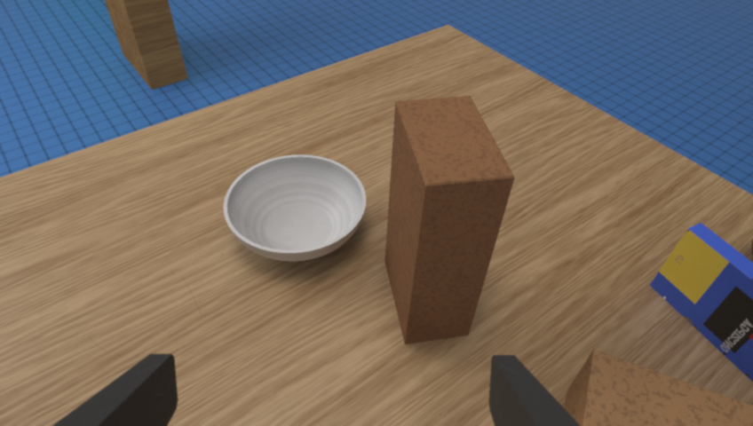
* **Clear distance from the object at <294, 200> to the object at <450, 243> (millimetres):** 22
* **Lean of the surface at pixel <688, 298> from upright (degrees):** 0
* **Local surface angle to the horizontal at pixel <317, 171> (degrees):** 62
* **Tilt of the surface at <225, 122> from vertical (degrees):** 90
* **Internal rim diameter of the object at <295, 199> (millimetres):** 102
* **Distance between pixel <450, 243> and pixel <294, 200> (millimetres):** 193
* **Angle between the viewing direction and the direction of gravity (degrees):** 45
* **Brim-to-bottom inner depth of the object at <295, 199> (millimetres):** 32
